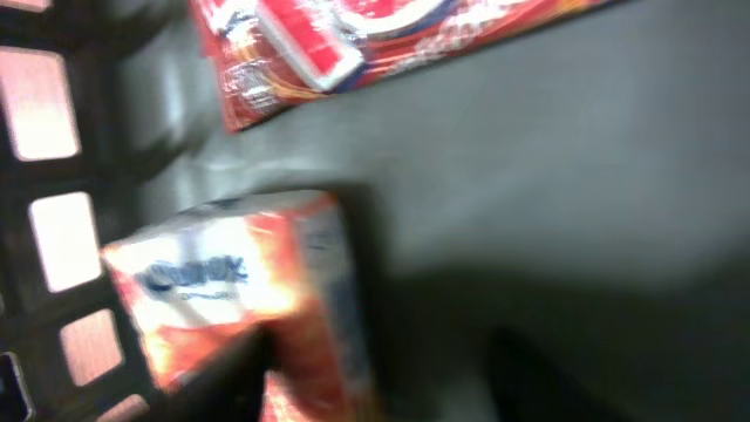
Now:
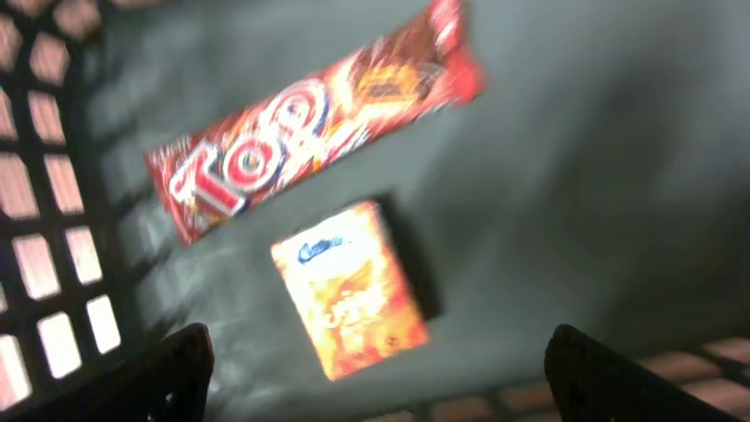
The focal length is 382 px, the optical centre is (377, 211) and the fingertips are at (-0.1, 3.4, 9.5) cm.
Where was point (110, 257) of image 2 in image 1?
[99, 122]
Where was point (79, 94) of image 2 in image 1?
out of view
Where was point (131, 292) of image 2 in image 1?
[135, 192]
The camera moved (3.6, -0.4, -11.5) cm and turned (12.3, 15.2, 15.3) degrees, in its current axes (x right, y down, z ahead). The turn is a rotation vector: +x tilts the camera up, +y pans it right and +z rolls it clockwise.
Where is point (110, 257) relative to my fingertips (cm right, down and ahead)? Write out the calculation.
Match in image 1: (99, 122)
Lens distortion: small
Without the rotation = (99, 122) rotated by (-12.3, -15.2, -15.3) degrees = (-102, 305)
Shift in x = -102 − 110 = -212 px
Pixels from centre = -102 − 377 = -479 px
Depth = (focal length × move right − pixels from centre × move ahead) ÷ shift = (382 × 3.6 − (-479) × (-11.5)) ÷ (-212) = (1375.2 − 5508.5) ÷ (-212) = -4133.3 ÷ (-212) = 19.5 cm
Right of the camera ≈ -13.8 cm
Down from the camera ≈ 2.4 cm
From the fingertips = (right, down, depth) − fingertips = (-13.8, 2.4, 19.5) − (-0.1, 3.4, 9.5) = (-13.7, -1.0, 10.0) cm
Between the fingers? no
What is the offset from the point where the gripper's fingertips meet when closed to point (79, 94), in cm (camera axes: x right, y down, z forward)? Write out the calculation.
Match in image 1: out of view, so can't triangulate
Depth by eye ≈ 19.4 cm
Right of the camera ≈ -15.4 cm
Down from the camera ≈ -6.1 cm
From the fingertips = (right, down, depth) − fingertips = (-15.4, -6.1, 19.4) − (-0.1, 3.4, 9.5) = (-15.3, -9.5, 9.9) cm
Between the fingers? no
